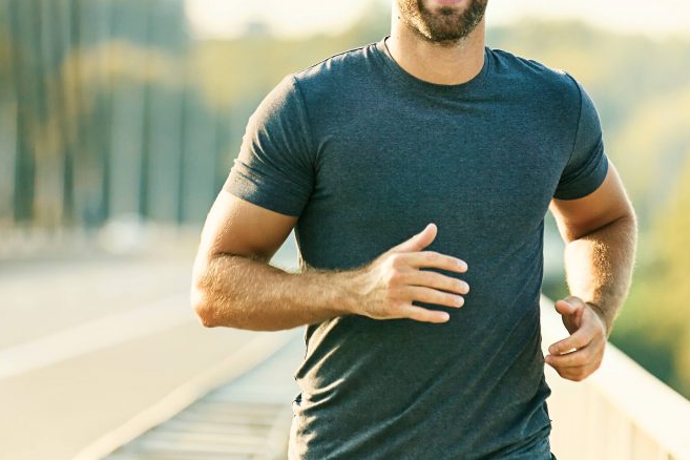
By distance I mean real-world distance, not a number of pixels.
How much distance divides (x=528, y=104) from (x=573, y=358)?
503mm

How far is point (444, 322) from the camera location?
10.5 feet

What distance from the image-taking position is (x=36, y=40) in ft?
183

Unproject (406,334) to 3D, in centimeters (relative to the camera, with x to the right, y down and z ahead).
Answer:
(12, 19, 320)

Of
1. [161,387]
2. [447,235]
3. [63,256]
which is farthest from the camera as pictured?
[63,256]

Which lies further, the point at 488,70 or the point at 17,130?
the point at 17,130

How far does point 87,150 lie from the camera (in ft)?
198

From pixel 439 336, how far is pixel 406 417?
0.16 m

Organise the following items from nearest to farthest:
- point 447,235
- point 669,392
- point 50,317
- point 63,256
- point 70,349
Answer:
1. point 447,235
2. point 669,392
3. point 70,349
4. point 50,317
5. point 63,256

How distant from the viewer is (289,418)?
29.0ft

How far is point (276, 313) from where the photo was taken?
10.4 feet

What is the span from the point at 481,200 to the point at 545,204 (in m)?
0.18

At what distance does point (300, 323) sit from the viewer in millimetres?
3128

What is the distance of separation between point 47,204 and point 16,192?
179 inches

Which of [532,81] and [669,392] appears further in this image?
[669,392]

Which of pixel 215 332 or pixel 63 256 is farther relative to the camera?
pixel 63 256

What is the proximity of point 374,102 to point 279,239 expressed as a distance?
317 millimetres

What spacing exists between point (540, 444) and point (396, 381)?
39 cm

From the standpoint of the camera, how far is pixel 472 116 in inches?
128

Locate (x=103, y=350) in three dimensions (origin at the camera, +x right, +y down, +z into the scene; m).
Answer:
(-2.83, 1.41, 20.01)

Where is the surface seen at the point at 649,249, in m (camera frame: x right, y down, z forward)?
(13.58, 0.86, 76.75)

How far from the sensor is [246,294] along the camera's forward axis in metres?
3.22

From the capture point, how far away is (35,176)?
62086 mm
